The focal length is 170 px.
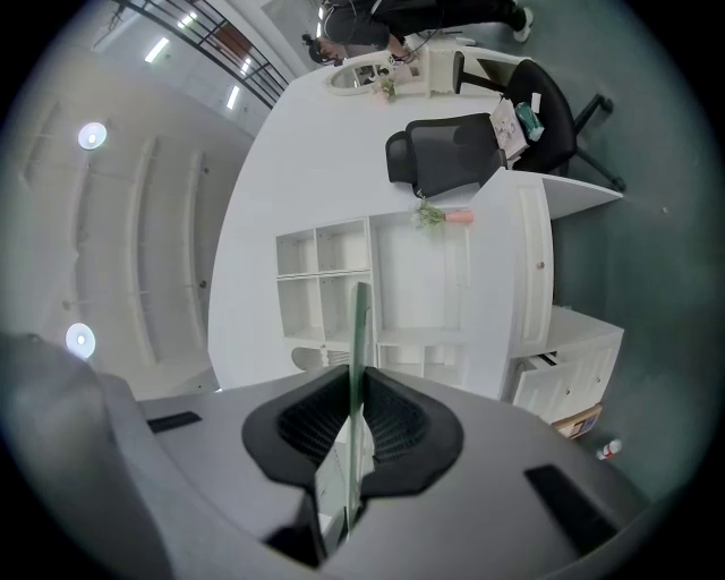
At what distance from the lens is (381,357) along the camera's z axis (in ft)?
3.23

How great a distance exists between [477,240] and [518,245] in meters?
0.31

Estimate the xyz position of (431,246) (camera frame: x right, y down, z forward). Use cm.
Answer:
(44.2, -26.2, 104.3)

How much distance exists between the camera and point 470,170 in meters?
0.74

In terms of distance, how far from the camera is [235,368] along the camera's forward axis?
5.710 ft

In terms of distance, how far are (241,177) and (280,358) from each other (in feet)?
6.27

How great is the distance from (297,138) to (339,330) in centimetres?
167.7

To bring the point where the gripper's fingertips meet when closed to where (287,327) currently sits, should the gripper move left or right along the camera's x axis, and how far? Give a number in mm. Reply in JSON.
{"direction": "left", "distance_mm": 527}

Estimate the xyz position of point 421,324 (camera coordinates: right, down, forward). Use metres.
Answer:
(0.405, 0.255, 1.112)

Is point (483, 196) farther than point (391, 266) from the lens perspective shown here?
No

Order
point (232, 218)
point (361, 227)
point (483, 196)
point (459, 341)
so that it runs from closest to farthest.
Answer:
point (483, 196)
point (459, 341)
point (361, 227)
point (232, 218)

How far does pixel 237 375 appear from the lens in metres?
1.75

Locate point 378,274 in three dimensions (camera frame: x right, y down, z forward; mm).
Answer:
(104, -78, 1064)

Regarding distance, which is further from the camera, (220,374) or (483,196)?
(220,374)

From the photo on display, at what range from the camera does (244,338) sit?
1586 millimetres

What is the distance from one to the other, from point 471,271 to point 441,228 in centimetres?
38.3

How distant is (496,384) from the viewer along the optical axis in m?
0.48

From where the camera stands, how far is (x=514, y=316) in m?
0.42

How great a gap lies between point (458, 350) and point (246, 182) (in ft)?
7.81

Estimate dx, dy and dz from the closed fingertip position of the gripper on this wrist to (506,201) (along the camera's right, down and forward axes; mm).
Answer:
(452, -318, 294)

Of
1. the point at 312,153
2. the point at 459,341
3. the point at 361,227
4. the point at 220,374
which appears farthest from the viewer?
the point at 220,374

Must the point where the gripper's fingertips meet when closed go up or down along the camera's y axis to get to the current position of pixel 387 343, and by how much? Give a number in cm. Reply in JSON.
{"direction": "down", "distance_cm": 26.6}

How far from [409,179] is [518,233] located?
2.444ft

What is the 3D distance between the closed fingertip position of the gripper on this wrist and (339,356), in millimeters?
985

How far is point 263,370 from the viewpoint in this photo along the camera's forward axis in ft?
5.13

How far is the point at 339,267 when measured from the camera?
121.6 centimetres

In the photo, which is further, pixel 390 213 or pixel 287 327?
pixel 287 327
